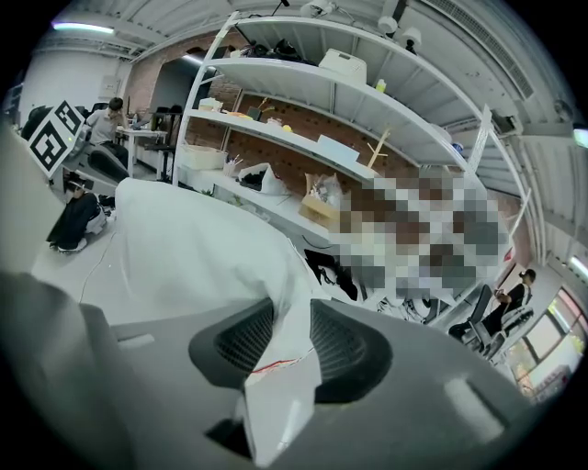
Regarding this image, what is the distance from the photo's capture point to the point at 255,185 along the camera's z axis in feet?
2.899

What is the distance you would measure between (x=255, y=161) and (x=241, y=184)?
65.1 centimetres

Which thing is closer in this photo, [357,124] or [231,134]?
[357,124]

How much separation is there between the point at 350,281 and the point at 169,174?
2589mm

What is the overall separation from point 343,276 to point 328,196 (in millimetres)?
729

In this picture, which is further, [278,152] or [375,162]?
[278,152]

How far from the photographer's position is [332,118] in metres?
1.030

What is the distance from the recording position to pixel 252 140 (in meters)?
1.272

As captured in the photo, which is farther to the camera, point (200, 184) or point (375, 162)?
point (200, 184)

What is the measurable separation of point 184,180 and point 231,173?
1.261 m

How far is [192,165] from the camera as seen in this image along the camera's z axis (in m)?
0.785

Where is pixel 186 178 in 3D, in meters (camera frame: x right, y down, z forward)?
(-1.432, -0.731, 1.532)

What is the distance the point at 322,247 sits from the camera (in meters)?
1.467

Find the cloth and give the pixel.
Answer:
[183,247]

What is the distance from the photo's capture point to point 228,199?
1.178 m

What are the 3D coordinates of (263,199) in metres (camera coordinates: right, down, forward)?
(-0.188, -0.209, 0.851)

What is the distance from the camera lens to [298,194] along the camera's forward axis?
1323 mm

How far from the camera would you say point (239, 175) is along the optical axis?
0.898 m
